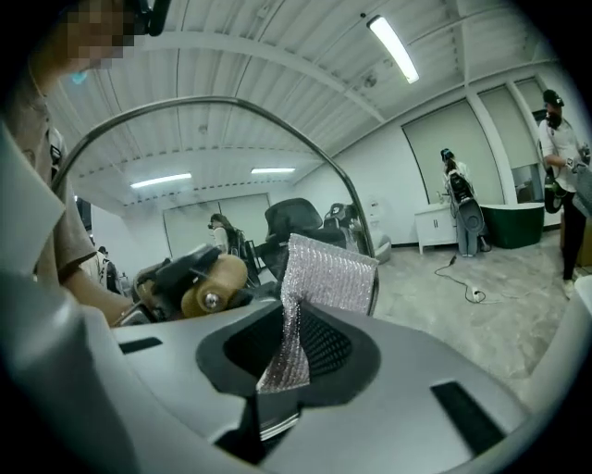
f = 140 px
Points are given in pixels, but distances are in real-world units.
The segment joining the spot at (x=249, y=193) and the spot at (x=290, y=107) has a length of 3.16 metres.
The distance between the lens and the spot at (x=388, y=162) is 2.56 metres.
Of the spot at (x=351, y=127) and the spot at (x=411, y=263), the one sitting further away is the spot at (x=351, y=127).
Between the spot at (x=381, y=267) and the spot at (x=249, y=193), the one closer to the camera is the spot at (x=381, y=267).
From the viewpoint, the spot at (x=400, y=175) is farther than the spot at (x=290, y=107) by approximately 0.61 metres.
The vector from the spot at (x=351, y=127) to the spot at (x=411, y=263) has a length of 3.08 metres.
